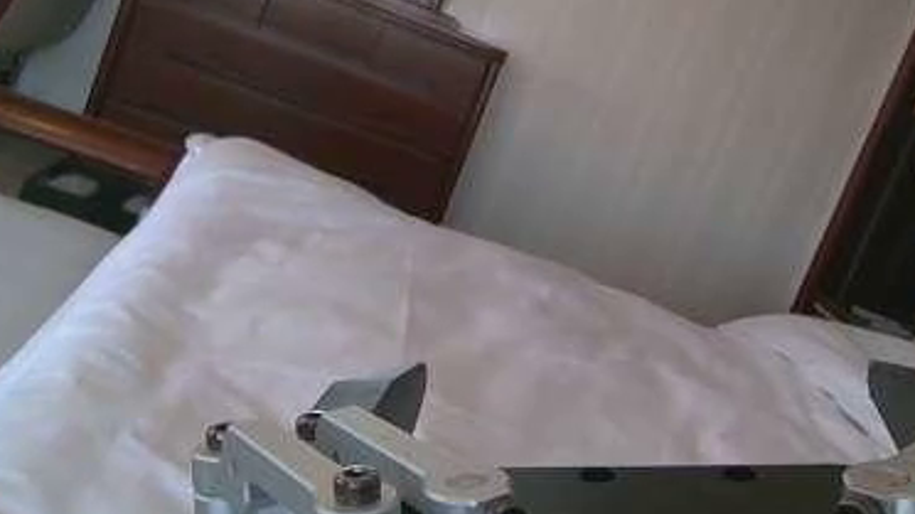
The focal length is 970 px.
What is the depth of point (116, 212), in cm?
271.2
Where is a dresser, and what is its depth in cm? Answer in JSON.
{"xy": [239, 38], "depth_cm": 294.7}
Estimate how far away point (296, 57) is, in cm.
299.5
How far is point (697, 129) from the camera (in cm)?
378.3
